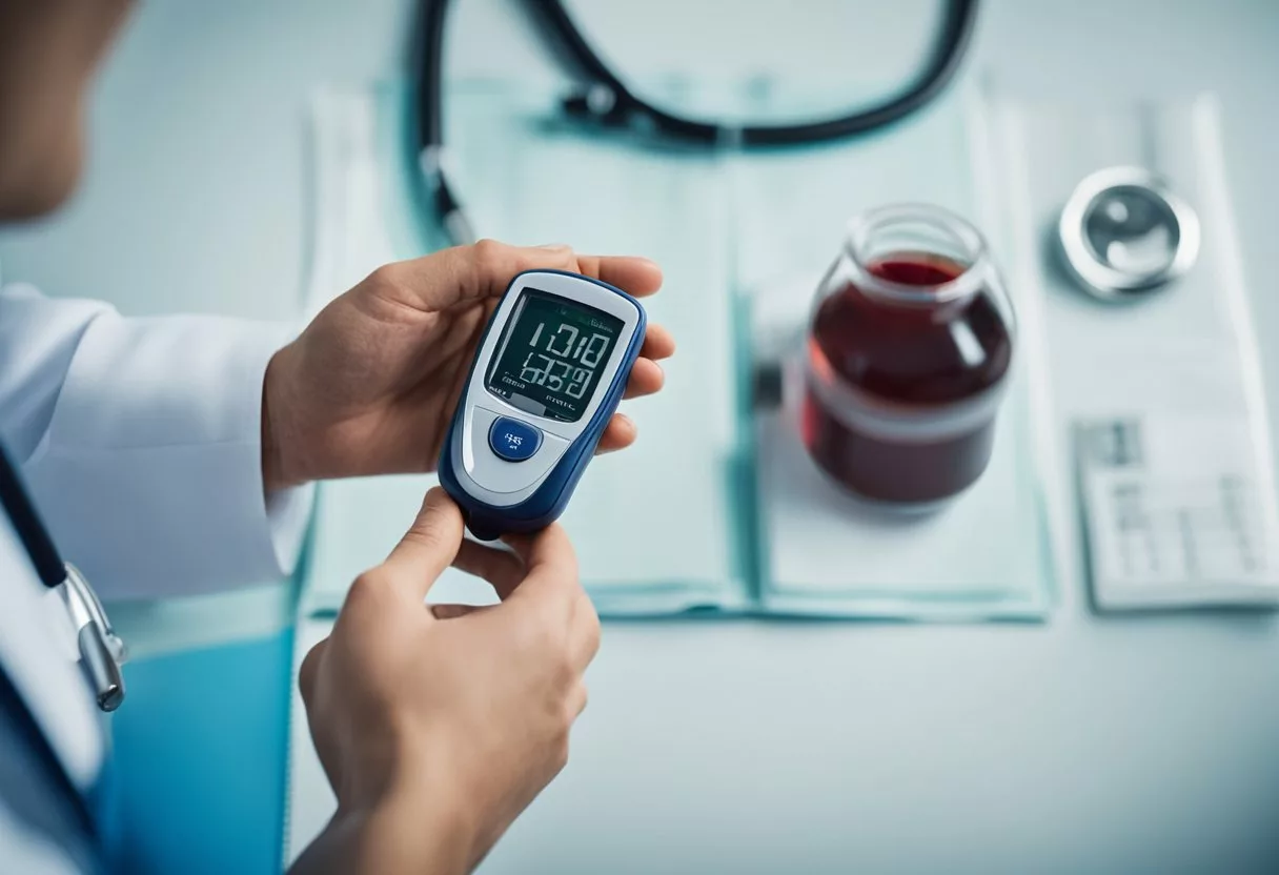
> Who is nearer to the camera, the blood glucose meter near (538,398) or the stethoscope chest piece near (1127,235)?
blood glucose meter
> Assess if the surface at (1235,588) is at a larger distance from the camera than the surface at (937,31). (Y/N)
N
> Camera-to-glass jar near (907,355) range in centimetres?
49.1
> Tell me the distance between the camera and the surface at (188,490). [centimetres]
51.1
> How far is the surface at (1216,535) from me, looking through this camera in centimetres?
53.2
